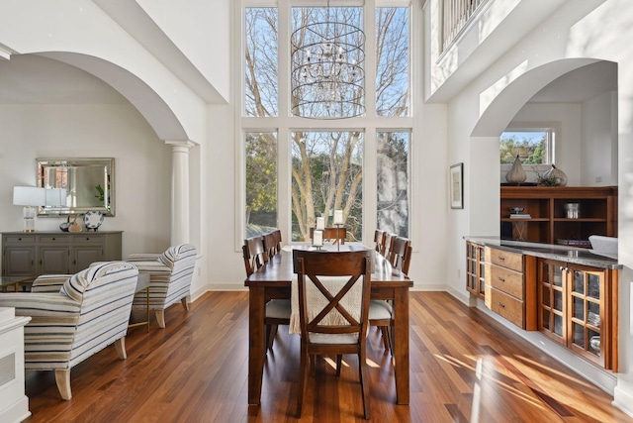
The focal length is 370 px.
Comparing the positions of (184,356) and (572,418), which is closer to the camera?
(572,418)

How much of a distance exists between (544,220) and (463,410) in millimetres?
3465

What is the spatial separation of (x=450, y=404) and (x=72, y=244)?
16.1ft

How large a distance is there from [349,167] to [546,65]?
117 inches

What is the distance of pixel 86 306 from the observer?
2.33 metres

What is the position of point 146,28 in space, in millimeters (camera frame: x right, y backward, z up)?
(-1398, -3010, 1508)

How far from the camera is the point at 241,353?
3043 mm

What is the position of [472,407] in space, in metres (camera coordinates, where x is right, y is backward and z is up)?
(0.93, -2.17, -1.17)

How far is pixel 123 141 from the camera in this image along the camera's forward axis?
5.30 m

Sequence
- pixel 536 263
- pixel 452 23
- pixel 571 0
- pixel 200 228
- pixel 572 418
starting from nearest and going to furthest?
1. pixel 572 418
2. pixel 571 0
3. pixel 536 263
4. pixel 452 23
5. pixel 200 228

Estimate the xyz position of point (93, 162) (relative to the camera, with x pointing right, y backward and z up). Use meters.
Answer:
(-3.25, -5.32, 0.71)

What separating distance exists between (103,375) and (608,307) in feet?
11.1

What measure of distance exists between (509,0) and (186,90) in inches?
139

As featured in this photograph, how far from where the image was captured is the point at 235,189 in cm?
541

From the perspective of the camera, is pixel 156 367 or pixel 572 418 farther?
pixel 156 367

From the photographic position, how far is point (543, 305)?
9.86 feet

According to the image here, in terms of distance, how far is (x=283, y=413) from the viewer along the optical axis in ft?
6.94

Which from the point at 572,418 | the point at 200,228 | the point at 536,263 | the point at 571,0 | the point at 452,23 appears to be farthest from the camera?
the point at 200,228

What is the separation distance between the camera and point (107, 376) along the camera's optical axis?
8.55ft

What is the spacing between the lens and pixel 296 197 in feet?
18.2

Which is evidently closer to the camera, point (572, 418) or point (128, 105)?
point (572, 418)

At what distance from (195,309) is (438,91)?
4.14 meters

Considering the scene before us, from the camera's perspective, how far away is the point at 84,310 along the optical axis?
232 cm
